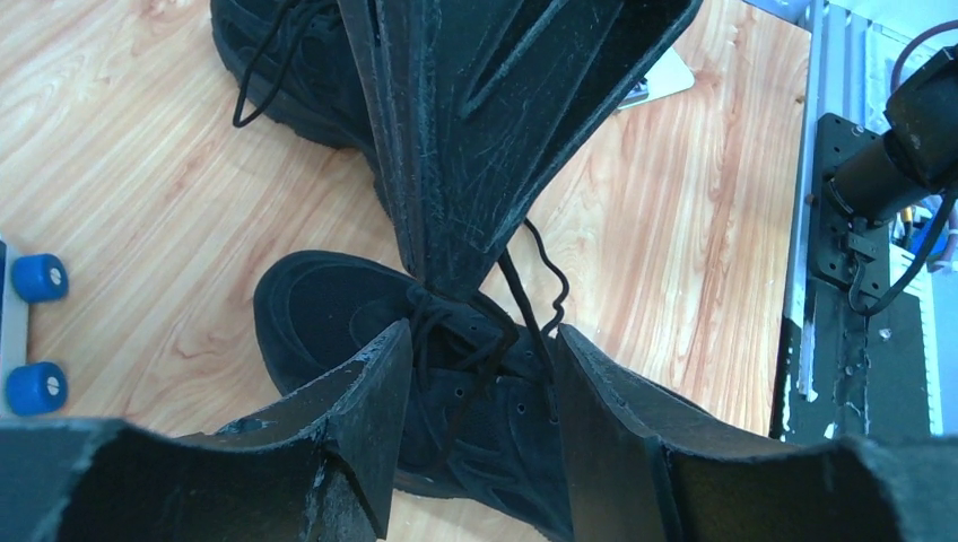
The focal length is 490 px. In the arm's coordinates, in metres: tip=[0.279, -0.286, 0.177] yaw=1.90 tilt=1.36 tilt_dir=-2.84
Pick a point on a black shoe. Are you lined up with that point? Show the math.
Black shoe: at (330, 298)
Spot straight below the gripper: (453, 395)
Gap right in the image ≈ -0.064 m
Gap up in the image ≈ 0.048 m
Image right, in the arm's axes = (cos(yaw), sin(yaw)) = (cos(1.90), sin(1.90)) = (-0.323, 0.946)
Image up, in the arm's axes = (-sin(yaw), cos(yaw)) = (-0.946, -0.323)
Move = gap right × image right + gap up × image up = -0.064 × (-0.323, 0.946) + 0.048 × (-0.946, -0.323) = (-0.025, -0.076) m
Goal = tip + move = (0.279, -0.286) + (-0.025, -0.076) = (0.254, -0.362) m
Length of the move = √((-0.025)² + (-0.076)²) = 0.080 m
Lined up (within 0.02 m)? 0.080 ≥ 0.02, so no
